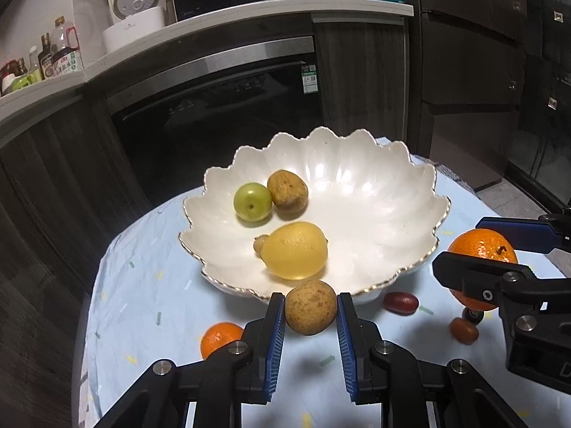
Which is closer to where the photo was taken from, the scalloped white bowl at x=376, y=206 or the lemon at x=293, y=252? the lemon
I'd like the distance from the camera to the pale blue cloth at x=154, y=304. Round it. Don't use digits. ten inches
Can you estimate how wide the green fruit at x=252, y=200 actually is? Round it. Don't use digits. two inches
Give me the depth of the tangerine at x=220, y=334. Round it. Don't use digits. seven inches
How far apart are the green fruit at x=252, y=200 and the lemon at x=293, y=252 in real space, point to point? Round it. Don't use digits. four inches
